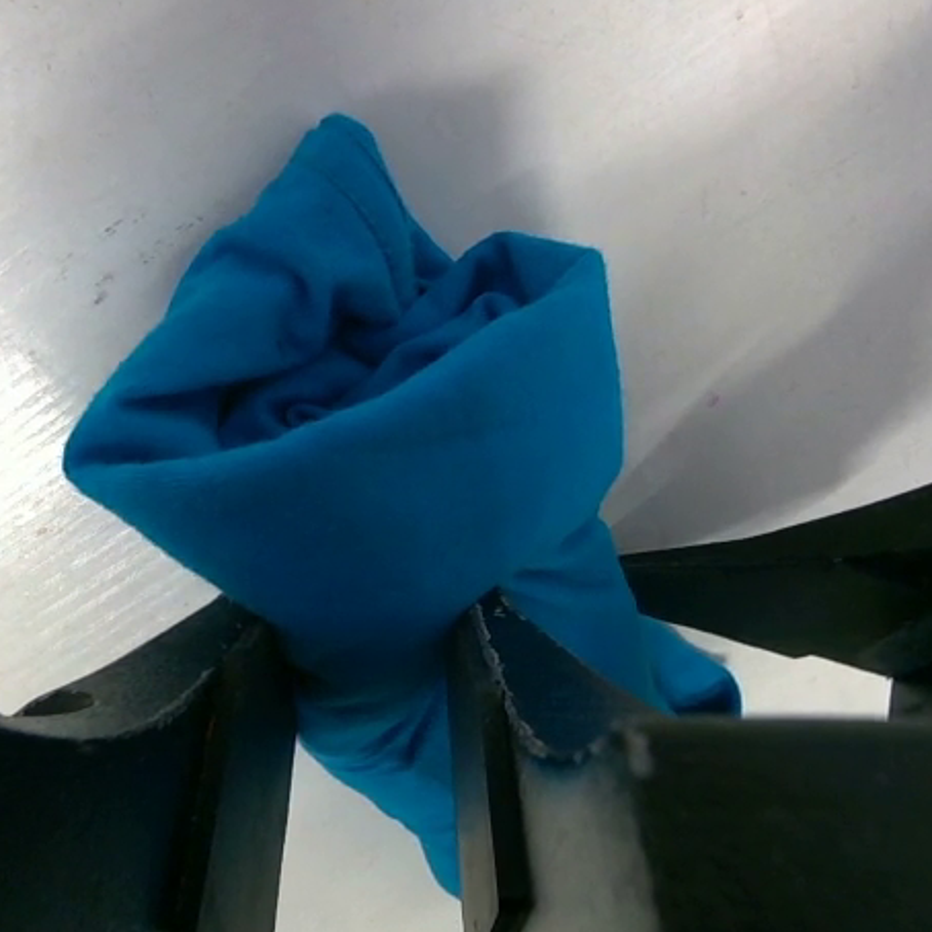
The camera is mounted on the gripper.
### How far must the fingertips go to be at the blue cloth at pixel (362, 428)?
Around 0.048 m.

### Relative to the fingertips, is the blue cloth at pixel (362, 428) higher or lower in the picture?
Higher.

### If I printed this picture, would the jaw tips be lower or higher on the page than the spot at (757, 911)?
Higher.

